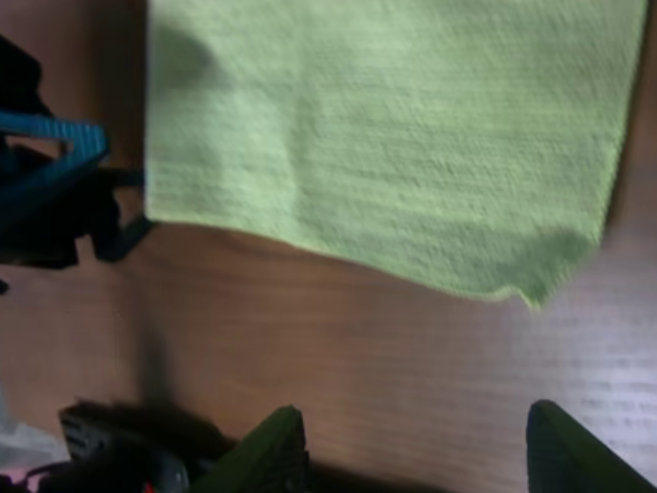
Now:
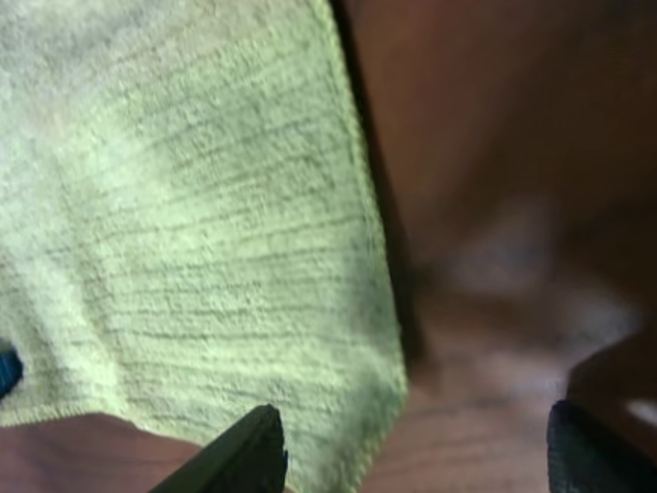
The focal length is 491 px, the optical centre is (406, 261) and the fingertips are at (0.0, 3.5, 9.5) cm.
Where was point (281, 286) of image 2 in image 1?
[510, 154]
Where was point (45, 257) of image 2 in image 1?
[253, 88]
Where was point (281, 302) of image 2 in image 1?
[503, 165]
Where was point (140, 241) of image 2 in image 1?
[376, 95]
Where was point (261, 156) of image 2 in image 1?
[544, 58]
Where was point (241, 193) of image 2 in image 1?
[514, 81]
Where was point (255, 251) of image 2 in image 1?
[498, 125]
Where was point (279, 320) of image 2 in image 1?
[496, 178]
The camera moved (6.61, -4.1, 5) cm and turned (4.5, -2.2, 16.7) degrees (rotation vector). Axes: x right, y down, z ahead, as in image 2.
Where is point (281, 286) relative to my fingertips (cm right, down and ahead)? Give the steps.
In image 1: (510, 154)
Lens distortion: small
Without the rotation = (510, 154) rotated by (-4.5, 2.2, -16.7) degrees = (498, 165)
Parallax in x = 498 - 281 = 217 px
Pixels from centre = 498 - 406 = 92 px
Depth = (focal length * move right - pixels from centre * move ahead) / parallax = (491 * 6.61 - 92 * 5) / 217 = (3245.51 - 460) / 217 = 2785.51 / 217 = 12.8 cm
Right of the camera = (x - centre x) * depth / focal length = (281 - 406) * 12.8 / 491 = -3.3 cm
Down from the camera = (y - centre y) * depth / focal length = (286 - 261) * 12.8 / 491 = 0.7 cm
From the fingertips = (right, down, depth) - fingertips = (-3.3, 0.7, 12.8) - (0.0, 3.5, 9.5) = (-3.3, -2.8, 3.3) cm
Would closing now pinch that exact spot? no
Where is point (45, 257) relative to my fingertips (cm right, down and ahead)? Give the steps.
In image 1: (253, 88)
Lens distortion: small
Without the rotation = (253, 88) rotated by (-4.5, 2.2, -16.7) degrees = (240, 178)
Parallax in x = 240 - 45 = 195 px
Pixels from centre = 240 - 406 = -166 px
Depth = (focal length * move right - pixels from centre * move ahead) / parallax = (491 * 6.61 - (-166) * 5) / 195 = (3245.51 - (-830)) / 195 = 4075.51 / 195 = 20.9 cm
Right of the camera: about -15.6 cm
Down from the camera: about -0.2 cm
From the fingertips = (right, down, depth) - fingertips = (-15.6, -0.2, 20.9) - (0.0, 3.5, 9.5) = (-15.6, -3.7, 11.4) cm
Would closing now pinch that exact spot? no
